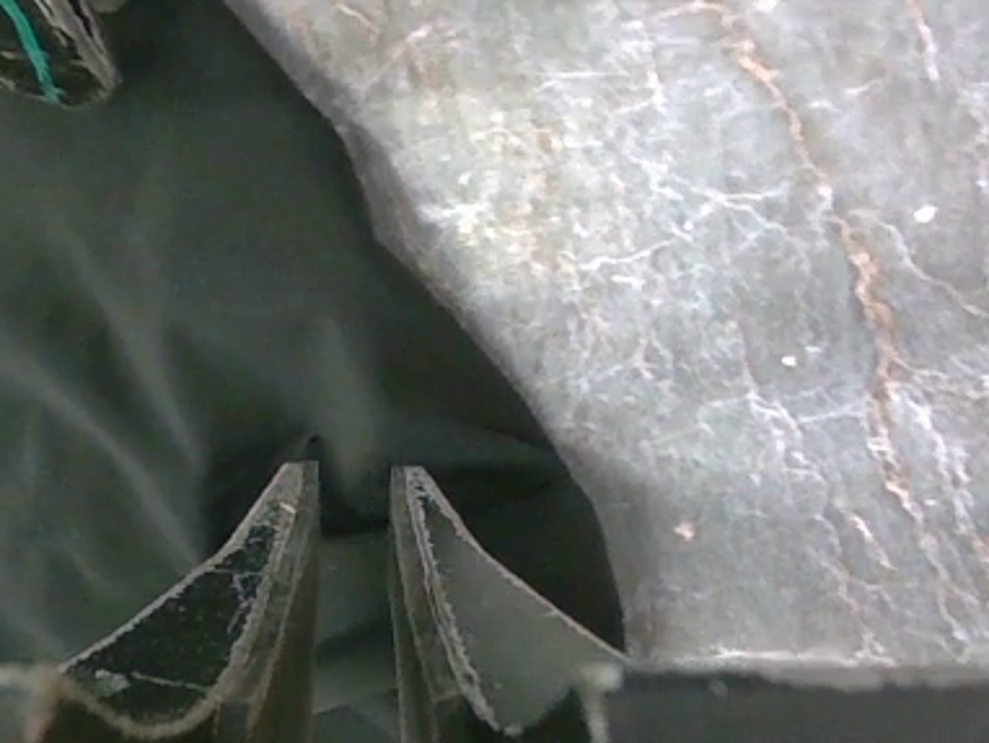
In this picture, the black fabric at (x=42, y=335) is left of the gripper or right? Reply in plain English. To bring the tool in line with the black fabric at (x=42, y=335), nudge it left.
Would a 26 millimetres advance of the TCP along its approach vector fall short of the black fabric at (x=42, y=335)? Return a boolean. True
